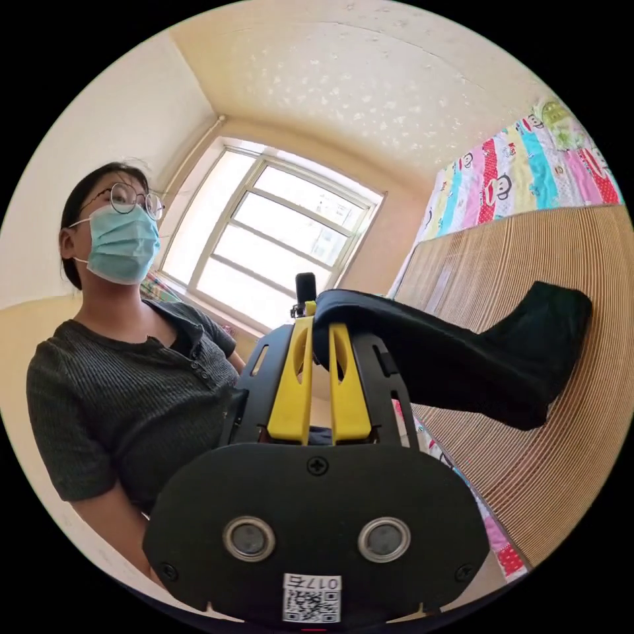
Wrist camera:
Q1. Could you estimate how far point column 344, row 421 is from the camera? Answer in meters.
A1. roughly 0.063 meters

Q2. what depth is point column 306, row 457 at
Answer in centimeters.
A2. roughly 4.6 centimeters

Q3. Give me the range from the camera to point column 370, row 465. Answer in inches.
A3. roughly 1.7 inches

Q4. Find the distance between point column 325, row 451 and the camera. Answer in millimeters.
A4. roughly 48 millimeters

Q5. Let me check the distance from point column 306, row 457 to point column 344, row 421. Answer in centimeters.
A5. roughly 2.2 centimeters

